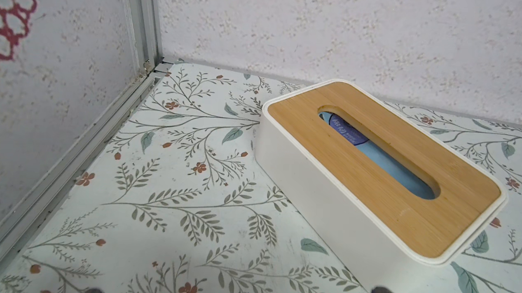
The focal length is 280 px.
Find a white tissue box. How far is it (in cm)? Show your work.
Pixel: (382, 175)
Opposite edges: (303, 88), (452, 258)
Size in pixels = sqrt((452 - 303)**2 + (258 - 88)**2) = 226 px
Physical size ~ 17.2 cm
Distance from the camera = focal length * physical size / size in pixels = 280 * 17.2 / 226 = 21.3 cm
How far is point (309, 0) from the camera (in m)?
0.380
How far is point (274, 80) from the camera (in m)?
0.402
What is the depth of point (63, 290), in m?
0.190
